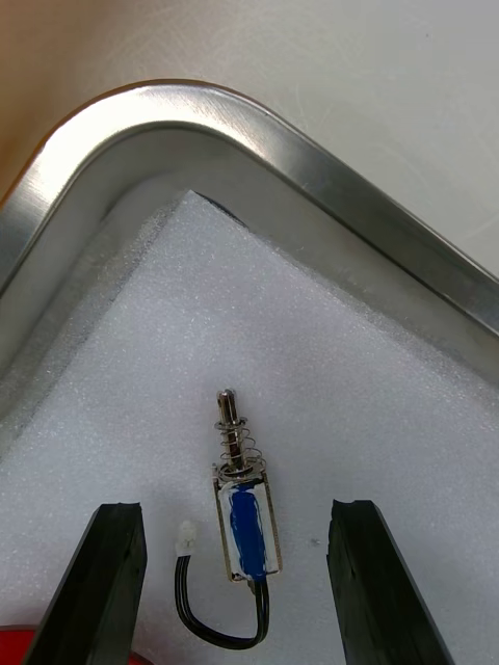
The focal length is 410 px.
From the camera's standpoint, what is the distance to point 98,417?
0.411ft

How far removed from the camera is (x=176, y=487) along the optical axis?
0.422ft

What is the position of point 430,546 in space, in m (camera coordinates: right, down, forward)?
(0.064, 0.075, 0.135)

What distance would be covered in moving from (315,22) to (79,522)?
0.17m

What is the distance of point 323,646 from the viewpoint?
13.6cm

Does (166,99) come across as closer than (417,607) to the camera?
No

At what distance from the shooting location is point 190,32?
12.2cm

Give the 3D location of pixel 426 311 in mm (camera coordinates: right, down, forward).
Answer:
(51, -3, 111)

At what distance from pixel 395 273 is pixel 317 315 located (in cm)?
3.1

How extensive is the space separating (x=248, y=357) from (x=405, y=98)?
9.5cm

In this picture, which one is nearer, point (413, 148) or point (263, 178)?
point (263, 178)

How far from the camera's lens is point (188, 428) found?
12.7 centimetres

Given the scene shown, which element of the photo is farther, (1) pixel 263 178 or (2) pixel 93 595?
(1) pixel 263 178

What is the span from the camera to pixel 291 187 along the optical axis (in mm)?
95

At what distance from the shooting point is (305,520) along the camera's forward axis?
13.2 centimetres

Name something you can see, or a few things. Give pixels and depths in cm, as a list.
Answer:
- metal tray (313,237): 11.1 cm

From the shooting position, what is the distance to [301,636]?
0.445 feet

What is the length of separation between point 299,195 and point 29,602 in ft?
0.48
